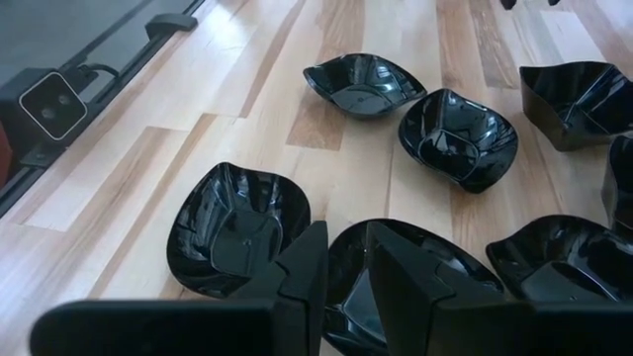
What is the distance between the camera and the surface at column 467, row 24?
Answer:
40.6 centimeters
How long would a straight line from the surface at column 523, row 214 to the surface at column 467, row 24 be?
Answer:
28.6 centimeters
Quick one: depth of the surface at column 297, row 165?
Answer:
25.7 centimeters
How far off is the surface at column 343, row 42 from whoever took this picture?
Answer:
37.7 centimeters
